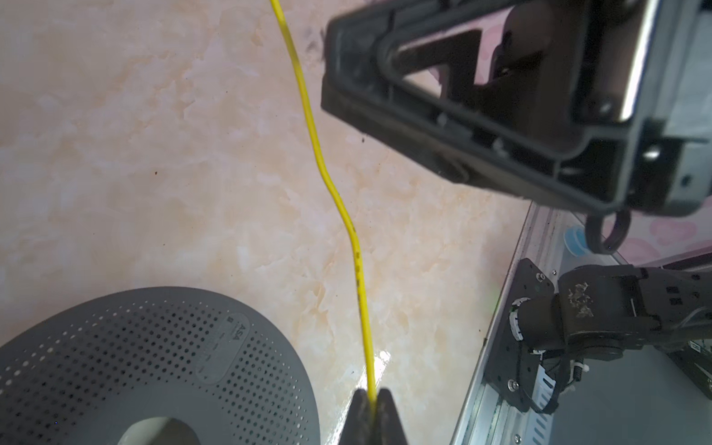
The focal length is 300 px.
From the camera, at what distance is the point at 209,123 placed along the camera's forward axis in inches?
13.26

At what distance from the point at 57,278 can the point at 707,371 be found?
3.171 ft

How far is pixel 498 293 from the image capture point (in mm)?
426

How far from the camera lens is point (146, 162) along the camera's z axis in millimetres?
296

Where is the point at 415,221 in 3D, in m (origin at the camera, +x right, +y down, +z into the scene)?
(0.081, 0.000, 0.409)

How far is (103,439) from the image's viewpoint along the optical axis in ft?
0.56

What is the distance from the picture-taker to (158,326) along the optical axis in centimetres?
19.8

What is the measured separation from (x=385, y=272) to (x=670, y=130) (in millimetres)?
302

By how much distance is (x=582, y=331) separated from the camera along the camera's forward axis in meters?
0.30

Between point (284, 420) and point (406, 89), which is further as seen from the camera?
point (284, 420)

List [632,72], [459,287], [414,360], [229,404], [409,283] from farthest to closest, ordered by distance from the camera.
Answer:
[459,287]
[409,283]
[414,360]
[229,404]
[632,72]

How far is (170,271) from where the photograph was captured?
0.890 ft

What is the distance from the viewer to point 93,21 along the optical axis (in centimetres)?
32.5

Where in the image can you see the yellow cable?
(308, 116)

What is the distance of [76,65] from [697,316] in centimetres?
60.8

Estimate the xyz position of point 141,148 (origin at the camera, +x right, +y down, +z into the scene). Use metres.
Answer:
(-0.201, -0.064, 0.299)

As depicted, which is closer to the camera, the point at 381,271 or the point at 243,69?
the point at 381,271

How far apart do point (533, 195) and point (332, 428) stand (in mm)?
277
